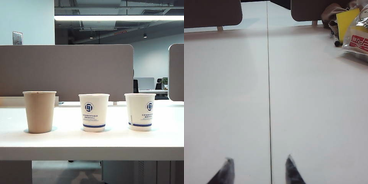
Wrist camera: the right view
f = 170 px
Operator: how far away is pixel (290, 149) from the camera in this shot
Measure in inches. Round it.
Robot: 10
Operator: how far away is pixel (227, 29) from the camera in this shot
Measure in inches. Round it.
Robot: 30
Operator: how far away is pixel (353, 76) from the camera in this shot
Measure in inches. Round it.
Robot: 16
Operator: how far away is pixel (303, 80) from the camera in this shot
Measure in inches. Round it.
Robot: 16
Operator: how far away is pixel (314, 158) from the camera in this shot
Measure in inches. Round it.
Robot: 9
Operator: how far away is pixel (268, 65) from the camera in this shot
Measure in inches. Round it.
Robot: 18
